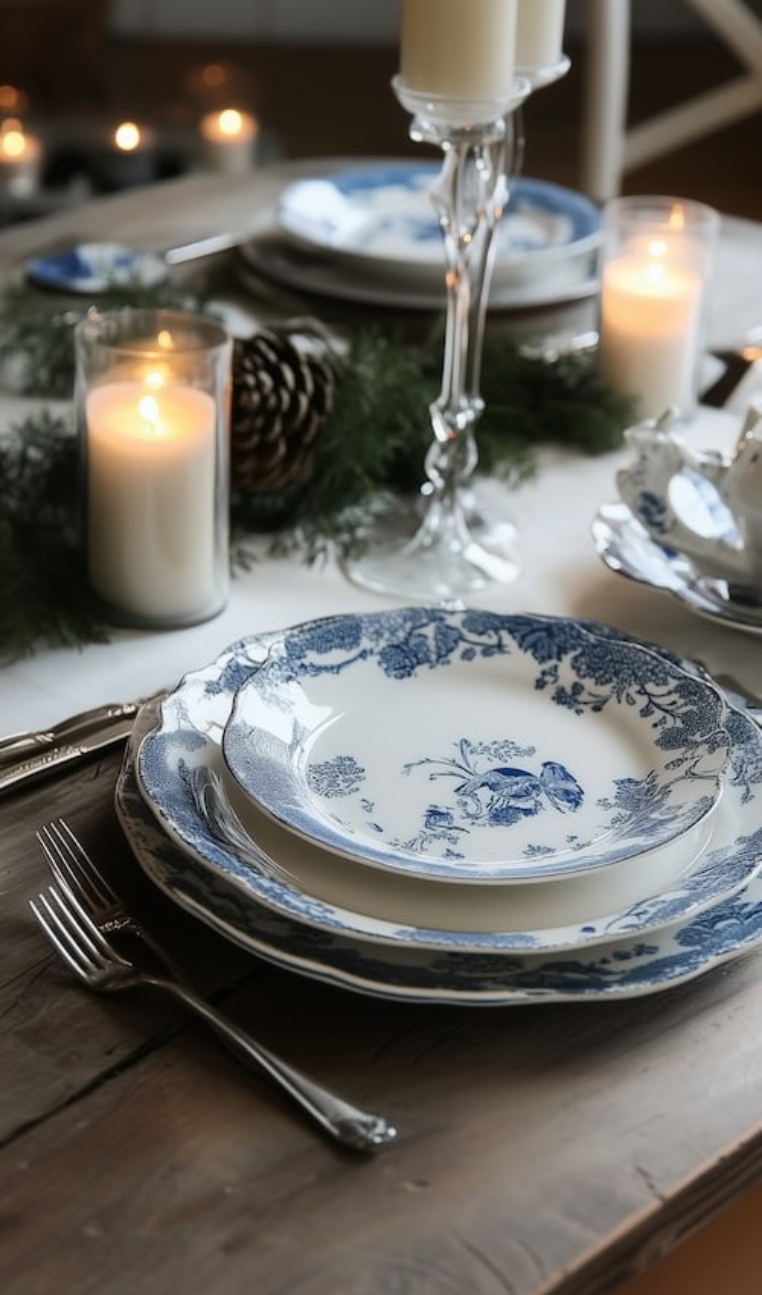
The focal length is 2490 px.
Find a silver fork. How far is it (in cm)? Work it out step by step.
Location: (130, 975)
Edges: (29, 902), (389, 1143)
Apparent size = sqrt((389 - 29)**2 + (1143 - 902)**2) = 433 px
True size ~ 16.7 cm
Distance from the camera = focal length * true size / apparent size = 2490 * 16.7 / 433 = 96.0 cm
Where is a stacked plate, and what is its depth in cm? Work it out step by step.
Location: (406, 241)
Edges: (250, 241), (598, 247)
Apparent size = sqrt((598 - 250)**2 + (247 - 241)**2) = 348 px
True size ~ 23.9 cm
Distance from the camera = focal length * true size / apparent size = 2490 * 23.9 / 348 = 171.0 cm
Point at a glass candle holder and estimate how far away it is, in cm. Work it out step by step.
Location: (154, 462)
Edges: (148, 310), (163, 626)
Apparent size = sqrt((163 - 148)**2 + (626 - 310)**2) = 316 px
True size ~ 15.7 cm
Distance from the camera = focal length * true size / apparent size = 2490 * 15.7 / 316 = 123.7 cm
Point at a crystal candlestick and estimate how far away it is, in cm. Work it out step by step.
Location: (459, 401)
Edges: (432, 597), (477, 104)
Apparent size = sqrt((477 - 432)**2 + (597 - 104)**2) = 495 px
True size ~ 25.9 cm
Distance from the camera = focal length * true size / apparent size = 2490 * 25.9 / 495 = 130.3 cm
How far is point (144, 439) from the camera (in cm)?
121.4
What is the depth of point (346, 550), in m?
1.315
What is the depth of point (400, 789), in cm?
104.4
